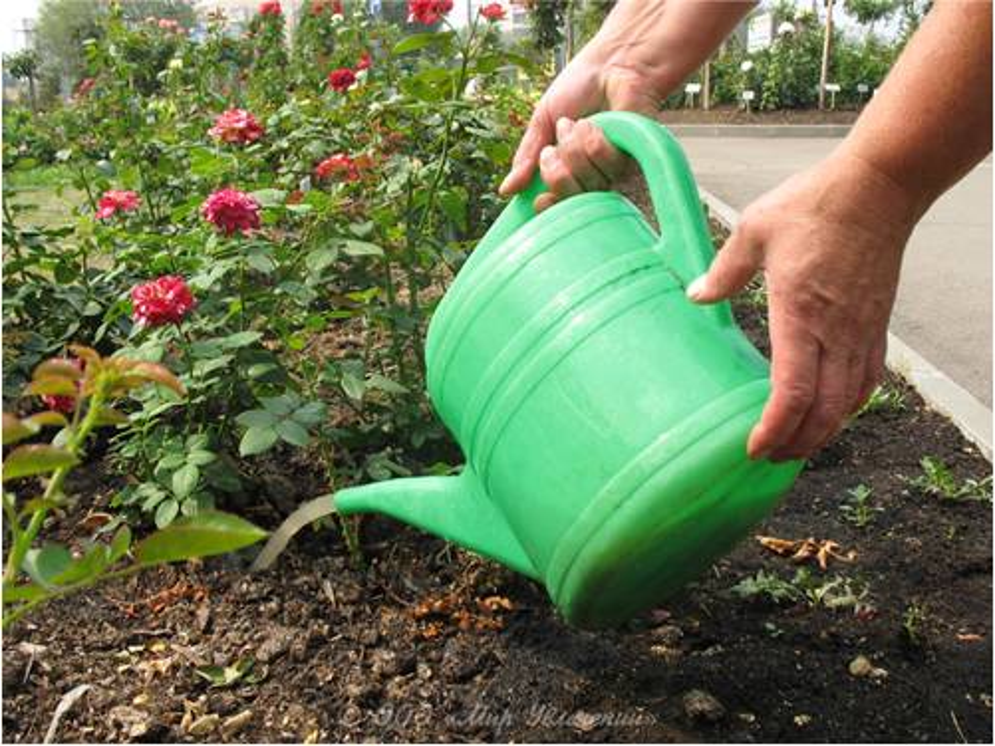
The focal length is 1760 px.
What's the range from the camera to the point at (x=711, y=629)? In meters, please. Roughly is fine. about 1.37 m
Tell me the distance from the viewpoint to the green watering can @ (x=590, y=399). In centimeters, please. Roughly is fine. about 109 cm
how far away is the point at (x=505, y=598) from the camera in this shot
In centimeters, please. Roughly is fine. about 140 cm
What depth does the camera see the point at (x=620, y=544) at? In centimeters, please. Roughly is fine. about 108 cm
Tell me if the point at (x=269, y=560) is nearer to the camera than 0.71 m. no
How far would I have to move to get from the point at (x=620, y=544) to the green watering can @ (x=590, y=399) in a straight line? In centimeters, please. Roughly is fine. about 9 cm
